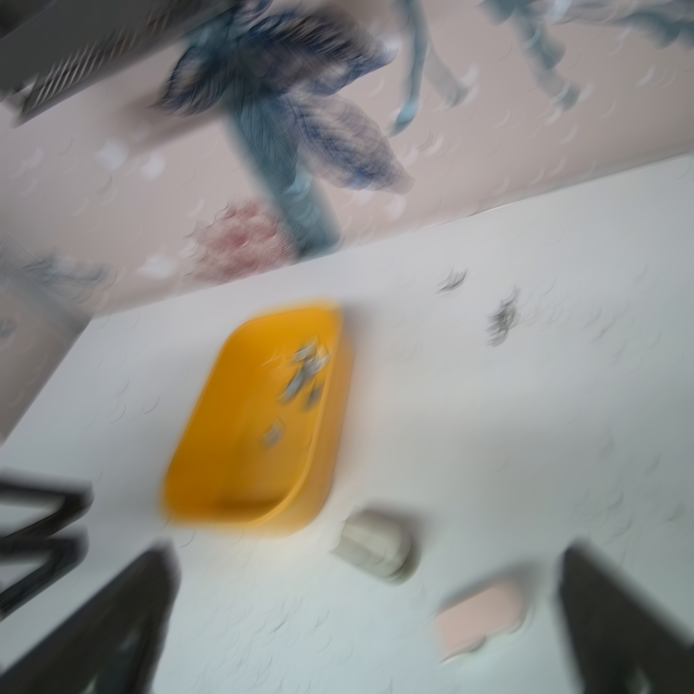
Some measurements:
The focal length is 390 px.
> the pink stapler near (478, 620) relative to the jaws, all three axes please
Right: 7.6 cm, down: 17.8 cm, forward: 8.7 cm.
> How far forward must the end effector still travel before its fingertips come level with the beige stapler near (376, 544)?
14.2 cm.
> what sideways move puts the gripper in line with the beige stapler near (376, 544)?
Right: 1.1 cm.
